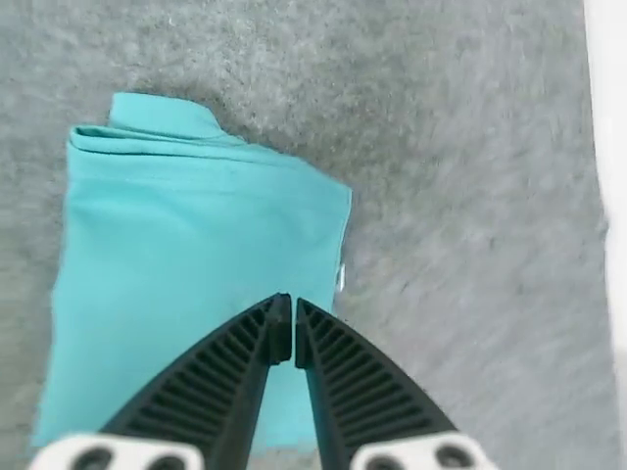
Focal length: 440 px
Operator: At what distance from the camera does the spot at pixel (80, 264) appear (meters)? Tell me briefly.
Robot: From the lens, the spot at pixel (80, 264) is about 0.211 m away.
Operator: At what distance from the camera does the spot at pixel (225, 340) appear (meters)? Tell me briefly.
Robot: From the lens, the spot at pixel (225, 340) is about 0.110 m away.
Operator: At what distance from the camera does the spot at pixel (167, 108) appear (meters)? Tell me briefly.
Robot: From the lens, the spot at pixel (167, 108) is about 0.214 m away.
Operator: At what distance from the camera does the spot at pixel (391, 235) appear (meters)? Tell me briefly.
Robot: From the lens, the spot at pixel (391, 235) is about 0.280 m away.
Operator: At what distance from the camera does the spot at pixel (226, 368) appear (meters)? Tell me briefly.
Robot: From the lens, the spot at pixel (226, 368) is about 0.099 m away.
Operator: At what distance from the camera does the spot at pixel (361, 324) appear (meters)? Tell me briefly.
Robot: From the lens, the spot at pixel (361, 324) is about 0.276 m away.
